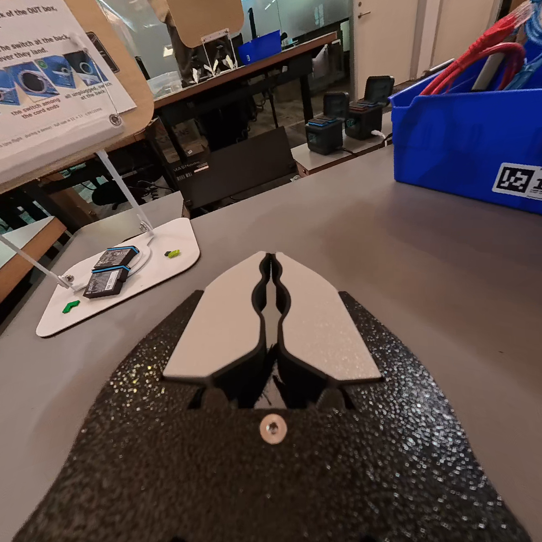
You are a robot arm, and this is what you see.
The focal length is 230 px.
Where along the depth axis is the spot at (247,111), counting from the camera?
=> about 182.0 cm
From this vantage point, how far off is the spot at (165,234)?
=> about 38.9 cm
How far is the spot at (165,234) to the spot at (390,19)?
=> about 457.2 cm
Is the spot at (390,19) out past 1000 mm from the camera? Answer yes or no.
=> yes
